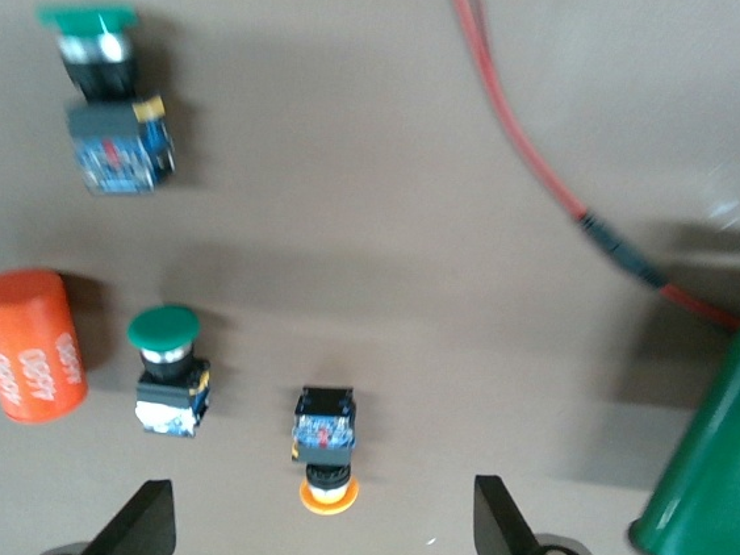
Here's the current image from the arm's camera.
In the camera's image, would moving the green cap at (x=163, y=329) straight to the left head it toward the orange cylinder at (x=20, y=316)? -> Yes
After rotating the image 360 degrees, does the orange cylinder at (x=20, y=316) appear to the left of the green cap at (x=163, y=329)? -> Yes
